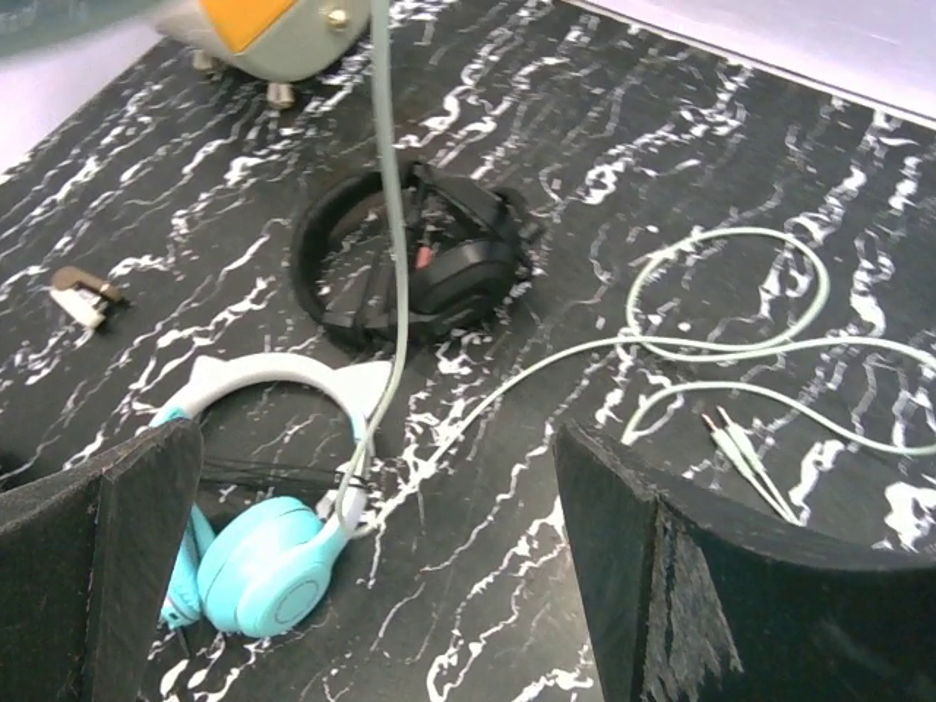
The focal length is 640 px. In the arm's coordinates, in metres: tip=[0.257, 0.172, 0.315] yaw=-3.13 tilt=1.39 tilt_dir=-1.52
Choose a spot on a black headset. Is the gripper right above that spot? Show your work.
Black headset: at (464, 281)
Where the gripper would land: (497, 608)
Offset right in the picture ≈ 0.000 m
Offset up in the picture ≈ 0.207 m
Picture right, in the arm's axes = (cos(yaw), sin(yaw)) = (cos(-3.13), sin(-3.13)) = (-1.000, -0.012)
Picture up, in the arm's axes = (-sin(yaw), cos(yaw)) = (0.012, -1.000)
Move = offset right × picture right + offset up × picture up = 0.000 × (-1.000, -0.012) + 0.207 × (0.012, -1.000) = (0.002, -0.207) m
Target = tip + move = (0.257, 0.172) + (0.002, -0.207) = (0.259, -0.035) m
Length of the move = √(0.002² + (-0.207)²) = 0.207 m
Lined up (within 0.02 m)? 0.207 ≥ 0.02, so no
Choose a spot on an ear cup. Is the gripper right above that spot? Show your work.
Ear cup: at (280, 525)
Where the gripper would land: (497, 608)
Offset right in the picture ≈ -0.123 m
Offset up in the picture ≈ 0.043 m
Picture right, in the arm's axes = (cos(yaw), sin(yaw)) = (cos(-3.13), sin(-3.13)) = (-1.000, -0.012)
Picture up, in the arm's axes = (-sin(yaw), cos(yaw)) = (0.012, -1.000)
Move = offset right × picture right + offset up × picture up = -0.123 × (-1.000, -0.012) + 0.043 × (0.012, -1.000) = (0.124, -0.042) m
Target = tip + move = (0.257, 0.172) + (0.124, -0.042) = (0.381, 0.130) m
Length of the move = √(0.124² + (-0.042)²) = 0.131 m
Lined up (within 0.02 m)? 0.131 ≥ 0.02, so no
